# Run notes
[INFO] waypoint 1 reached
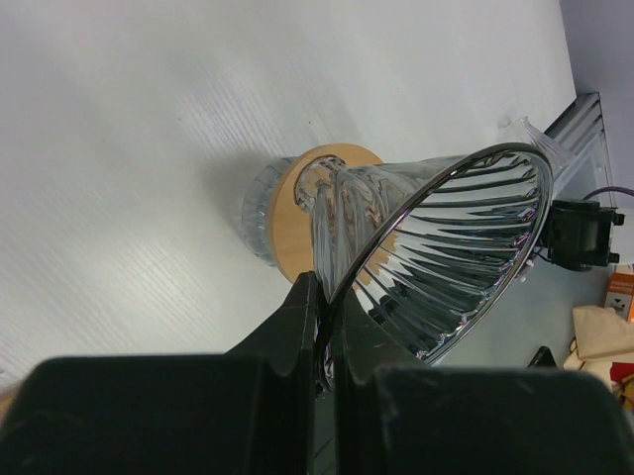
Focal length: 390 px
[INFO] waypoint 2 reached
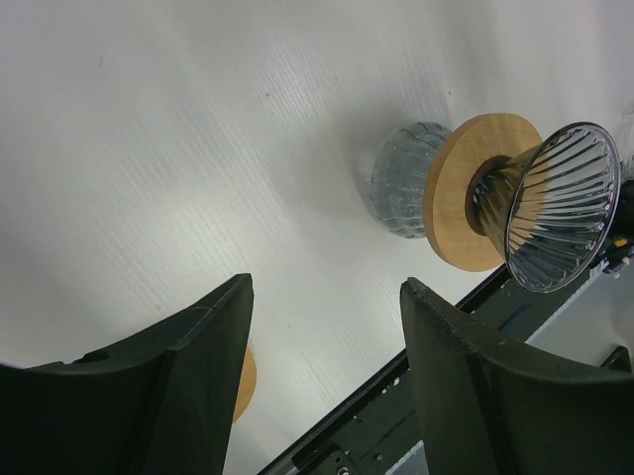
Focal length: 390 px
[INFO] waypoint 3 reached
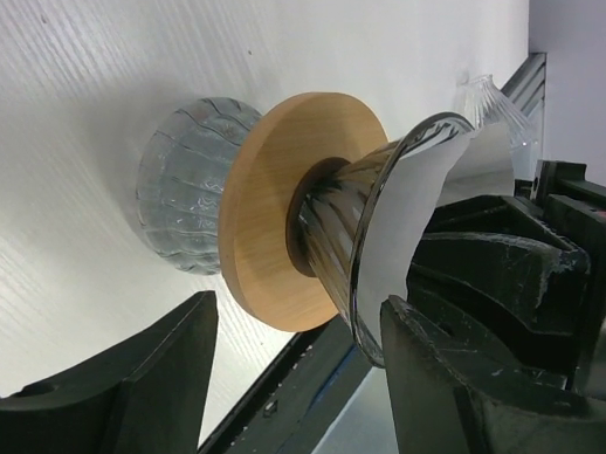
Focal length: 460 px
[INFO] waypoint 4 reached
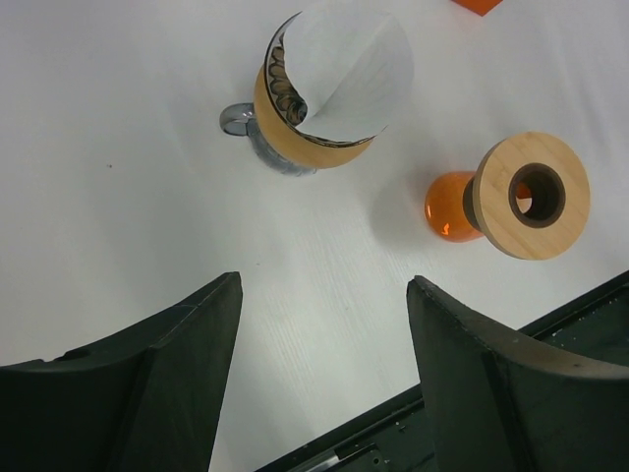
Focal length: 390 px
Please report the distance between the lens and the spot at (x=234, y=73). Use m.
0.438 m.
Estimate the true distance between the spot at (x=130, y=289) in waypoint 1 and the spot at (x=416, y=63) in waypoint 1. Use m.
0.385 m.
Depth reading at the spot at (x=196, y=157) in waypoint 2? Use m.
0.285 m.
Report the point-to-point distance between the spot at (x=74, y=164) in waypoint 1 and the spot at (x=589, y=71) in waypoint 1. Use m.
0.787 m.
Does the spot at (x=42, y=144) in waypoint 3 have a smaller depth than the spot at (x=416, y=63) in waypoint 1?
Yes.
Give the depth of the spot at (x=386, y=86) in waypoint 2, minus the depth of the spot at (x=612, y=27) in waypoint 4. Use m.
-0.200 m.
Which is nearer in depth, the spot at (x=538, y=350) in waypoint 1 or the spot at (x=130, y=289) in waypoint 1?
The spot at (x=130, y=289) in waypoint 1.
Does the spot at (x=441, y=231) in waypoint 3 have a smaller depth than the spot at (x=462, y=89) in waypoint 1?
Yes.
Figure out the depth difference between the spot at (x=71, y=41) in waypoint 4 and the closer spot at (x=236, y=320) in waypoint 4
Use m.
0.261 m.
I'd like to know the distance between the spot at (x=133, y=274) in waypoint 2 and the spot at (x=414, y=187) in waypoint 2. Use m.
0.229 m.
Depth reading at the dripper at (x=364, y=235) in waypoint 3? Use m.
0.155 m.
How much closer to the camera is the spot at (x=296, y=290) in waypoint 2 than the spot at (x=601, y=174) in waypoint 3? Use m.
0.431 m.
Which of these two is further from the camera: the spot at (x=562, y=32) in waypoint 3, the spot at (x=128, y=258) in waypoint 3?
The spot at (x=562, y=32) in waypoint 3.
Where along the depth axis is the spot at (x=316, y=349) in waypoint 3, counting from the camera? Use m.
0.440 m.
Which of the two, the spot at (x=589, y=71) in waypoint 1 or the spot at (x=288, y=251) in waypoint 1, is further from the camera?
The spot at (x=589, y=71) in waypoint 1.
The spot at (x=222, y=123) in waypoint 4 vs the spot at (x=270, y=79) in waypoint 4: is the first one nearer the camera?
No.
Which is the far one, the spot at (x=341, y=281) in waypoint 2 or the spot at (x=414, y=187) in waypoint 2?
The spot at (x=341, y=281) in waypoint 2.
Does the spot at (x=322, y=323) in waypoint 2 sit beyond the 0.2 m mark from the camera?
Yes.
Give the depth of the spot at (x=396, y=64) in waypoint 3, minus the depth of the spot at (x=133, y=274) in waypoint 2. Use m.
0.138 m.
